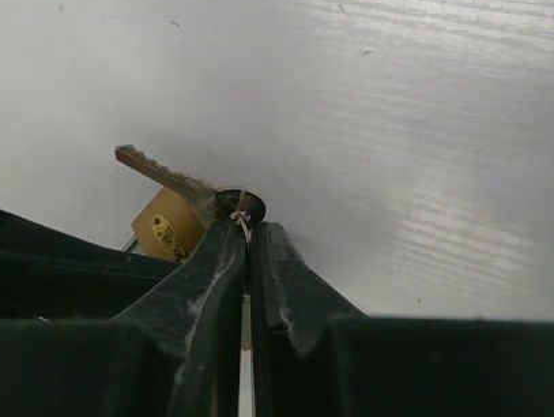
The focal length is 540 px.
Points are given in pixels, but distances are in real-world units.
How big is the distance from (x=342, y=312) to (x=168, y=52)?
0.233m

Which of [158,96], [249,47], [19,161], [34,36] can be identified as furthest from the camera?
[19,161]

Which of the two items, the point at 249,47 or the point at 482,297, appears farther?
the point at 249,47

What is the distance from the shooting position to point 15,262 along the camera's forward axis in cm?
17.4

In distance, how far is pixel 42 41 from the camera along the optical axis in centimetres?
32.6

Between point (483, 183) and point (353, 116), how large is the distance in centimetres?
6.2

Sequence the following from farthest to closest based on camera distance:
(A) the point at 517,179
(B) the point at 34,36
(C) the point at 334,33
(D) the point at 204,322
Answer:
(B) the point at 34,36 > (C) the point at 334,33 > (A) the point at 517,179 > (D) the point at 204,322

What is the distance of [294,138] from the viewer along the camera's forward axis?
25.6cm

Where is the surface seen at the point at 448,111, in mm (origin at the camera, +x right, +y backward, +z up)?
(70, -220, 40)

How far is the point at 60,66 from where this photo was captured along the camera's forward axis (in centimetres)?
32.3

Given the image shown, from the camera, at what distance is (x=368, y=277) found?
253mm

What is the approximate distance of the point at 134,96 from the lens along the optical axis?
299mm

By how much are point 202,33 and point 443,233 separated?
15.3cm

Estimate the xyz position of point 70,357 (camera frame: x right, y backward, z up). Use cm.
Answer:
(-1.2, -3.2, -0.9)

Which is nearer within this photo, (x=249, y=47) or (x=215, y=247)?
(x=215, y=247)

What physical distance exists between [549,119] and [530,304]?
7.5cm

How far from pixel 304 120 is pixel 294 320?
0.183 meters

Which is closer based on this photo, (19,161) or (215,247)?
(215,247)

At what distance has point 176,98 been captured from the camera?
0.285 meters

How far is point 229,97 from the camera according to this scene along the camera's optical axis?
0.882 ft

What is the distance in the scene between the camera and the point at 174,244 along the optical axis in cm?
28.5

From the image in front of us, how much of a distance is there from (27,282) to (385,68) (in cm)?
16.4

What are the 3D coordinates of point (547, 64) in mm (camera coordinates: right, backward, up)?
(102, -199, 54)
